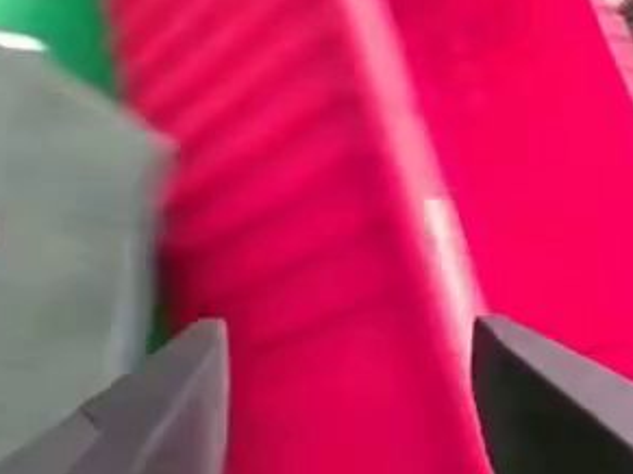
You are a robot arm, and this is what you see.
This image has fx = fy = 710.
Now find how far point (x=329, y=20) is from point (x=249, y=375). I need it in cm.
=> 19
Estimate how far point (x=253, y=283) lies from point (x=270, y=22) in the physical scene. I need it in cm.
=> 14
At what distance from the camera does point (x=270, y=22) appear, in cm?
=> 36
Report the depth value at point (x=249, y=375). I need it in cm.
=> 37
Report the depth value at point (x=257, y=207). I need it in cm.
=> 37
